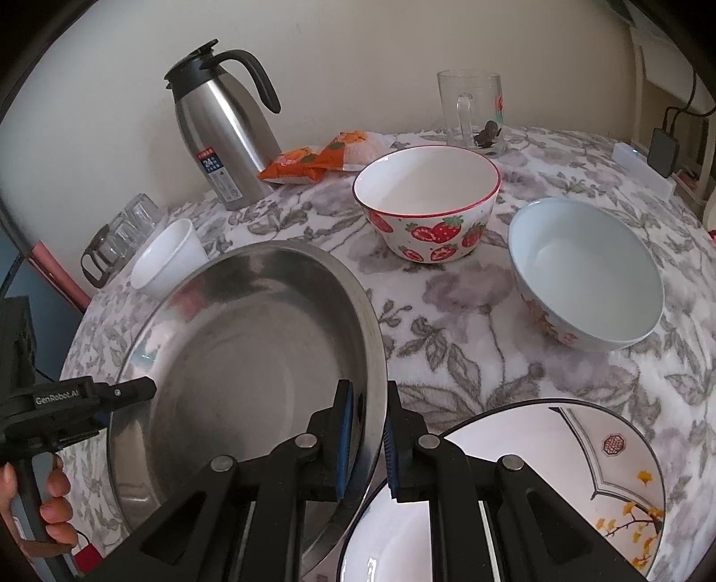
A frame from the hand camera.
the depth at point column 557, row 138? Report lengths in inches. Approximately 11.2 in.
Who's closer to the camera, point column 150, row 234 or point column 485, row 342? The nearer one is point column 485, row 342.
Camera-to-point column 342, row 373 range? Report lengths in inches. Depth: 5.7 in.
